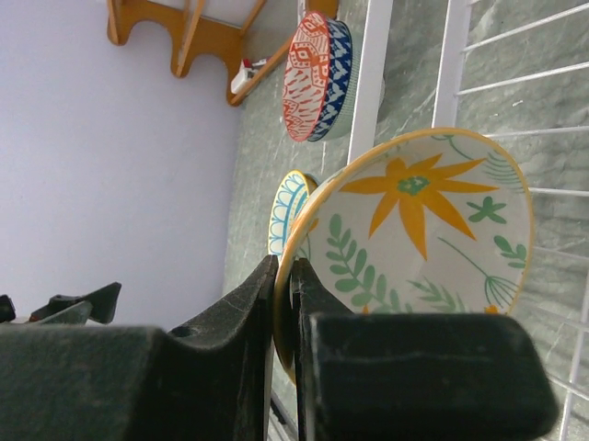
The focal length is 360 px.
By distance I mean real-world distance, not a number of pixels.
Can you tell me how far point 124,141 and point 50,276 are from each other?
0.350 m

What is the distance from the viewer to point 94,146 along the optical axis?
0.818m

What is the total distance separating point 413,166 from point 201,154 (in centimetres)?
82.7

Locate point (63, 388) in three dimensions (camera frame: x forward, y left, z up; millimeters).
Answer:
(30, 20, -15)

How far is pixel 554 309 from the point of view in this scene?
0.194m

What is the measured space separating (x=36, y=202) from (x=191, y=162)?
0.347m

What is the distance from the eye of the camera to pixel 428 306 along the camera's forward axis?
0.560 feet

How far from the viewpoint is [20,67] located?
2.469 feet

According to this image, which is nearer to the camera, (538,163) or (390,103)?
(538,163)

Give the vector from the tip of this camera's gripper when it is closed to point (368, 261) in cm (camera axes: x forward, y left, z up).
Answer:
(1.8, -3.4, -0.3)

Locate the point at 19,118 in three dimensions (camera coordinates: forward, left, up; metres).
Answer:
(0.761, 0.599, 0.213)

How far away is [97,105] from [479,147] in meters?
0.886

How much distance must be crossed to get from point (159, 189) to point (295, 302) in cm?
86.4

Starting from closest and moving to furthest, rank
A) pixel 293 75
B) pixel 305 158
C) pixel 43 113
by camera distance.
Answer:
1. pixel 293 75
2. pixel 305 158
3. pixel 43 113

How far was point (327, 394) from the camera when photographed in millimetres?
30

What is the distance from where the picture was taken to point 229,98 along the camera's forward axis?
0.895 metres

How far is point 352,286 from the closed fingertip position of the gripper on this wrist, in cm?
3.4

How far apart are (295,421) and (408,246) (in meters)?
0.425

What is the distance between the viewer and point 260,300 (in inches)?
3.71

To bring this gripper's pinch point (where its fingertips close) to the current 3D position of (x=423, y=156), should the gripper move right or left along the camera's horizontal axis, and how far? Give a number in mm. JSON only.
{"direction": "right", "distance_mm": 53}

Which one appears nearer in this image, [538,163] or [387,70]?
[538,163]

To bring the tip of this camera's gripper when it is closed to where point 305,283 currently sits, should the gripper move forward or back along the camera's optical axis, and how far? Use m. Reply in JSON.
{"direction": "back", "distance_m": 0.043}

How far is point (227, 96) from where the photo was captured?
900mm

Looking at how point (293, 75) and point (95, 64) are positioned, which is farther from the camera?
point (95, 64)

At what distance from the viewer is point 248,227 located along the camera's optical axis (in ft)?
2.485

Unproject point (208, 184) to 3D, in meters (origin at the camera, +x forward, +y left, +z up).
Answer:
(0.925, 0.238, 0.086)

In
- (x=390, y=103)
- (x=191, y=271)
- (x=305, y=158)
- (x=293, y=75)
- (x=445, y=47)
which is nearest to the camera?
(x=445, y=47)
